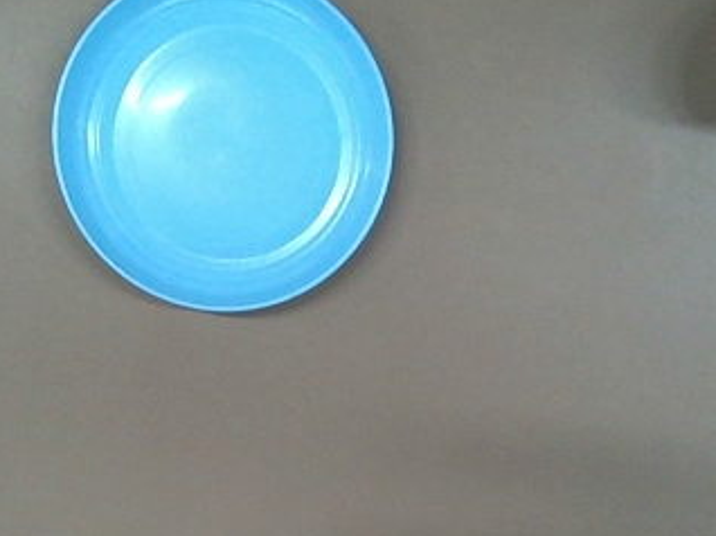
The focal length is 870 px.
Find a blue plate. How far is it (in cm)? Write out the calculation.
Location: (224, 136)
Edges: (100, 14), (345, 259)
Size in pixels = sqrt((345 - 100)**2 + (259 - 14)**2) = 346 px
Physical size ~ 19.9 cm
Distance = focal length * physical size / size in pixels = 870 * 19.9 / 346 = 50.0 cm
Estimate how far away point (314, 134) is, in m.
0.526
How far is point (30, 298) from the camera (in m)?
0.545
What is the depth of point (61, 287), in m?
0.545
